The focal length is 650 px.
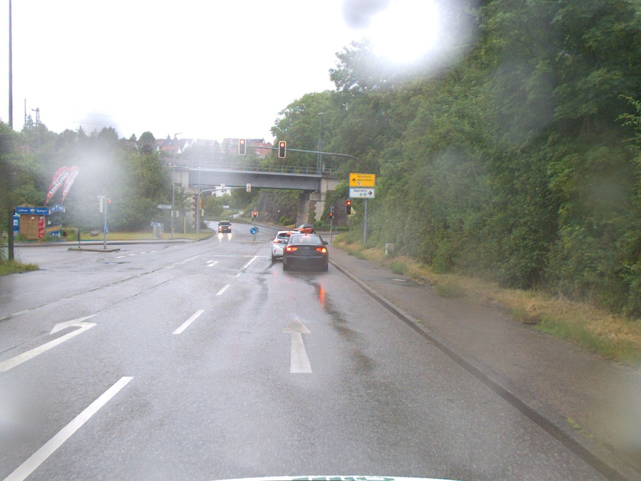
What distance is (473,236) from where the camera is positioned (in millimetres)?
18236

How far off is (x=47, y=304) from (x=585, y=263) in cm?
1060

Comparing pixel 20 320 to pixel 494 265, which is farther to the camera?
pixel 494 265

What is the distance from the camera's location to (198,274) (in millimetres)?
21774

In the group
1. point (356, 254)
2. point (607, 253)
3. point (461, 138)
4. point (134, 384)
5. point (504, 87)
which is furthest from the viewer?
point (356, 254)

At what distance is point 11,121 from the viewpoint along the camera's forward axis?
23775mm

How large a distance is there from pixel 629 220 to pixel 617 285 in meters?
1.07

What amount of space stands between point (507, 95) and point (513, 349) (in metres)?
8.29

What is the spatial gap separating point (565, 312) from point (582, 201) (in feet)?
7.47

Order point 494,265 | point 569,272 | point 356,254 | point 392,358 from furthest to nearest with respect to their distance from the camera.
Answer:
point 356,254, point 494,265, point 569,272, point 392,358

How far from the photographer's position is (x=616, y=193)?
11779mm

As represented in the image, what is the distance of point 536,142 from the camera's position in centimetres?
1629

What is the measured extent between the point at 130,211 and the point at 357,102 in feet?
125

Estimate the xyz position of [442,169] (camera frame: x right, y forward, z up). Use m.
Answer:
(3.93, 20.83, 2.17)

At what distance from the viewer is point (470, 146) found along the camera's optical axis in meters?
20.1

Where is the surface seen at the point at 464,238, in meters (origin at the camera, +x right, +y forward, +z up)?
(4.09, 18.48, 0.05)

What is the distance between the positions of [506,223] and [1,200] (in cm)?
1710

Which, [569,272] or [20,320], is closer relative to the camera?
[20,320]

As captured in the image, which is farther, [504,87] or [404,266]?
[404,266]

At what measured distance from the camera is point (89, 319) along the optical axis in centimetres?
1111

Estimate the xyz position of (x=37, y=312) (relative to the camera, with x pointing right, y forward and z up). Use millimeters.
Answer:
(-5227, 11854, -1256)

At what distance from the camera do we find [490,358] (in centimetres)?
770

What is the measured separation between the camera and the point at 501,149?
16.5m
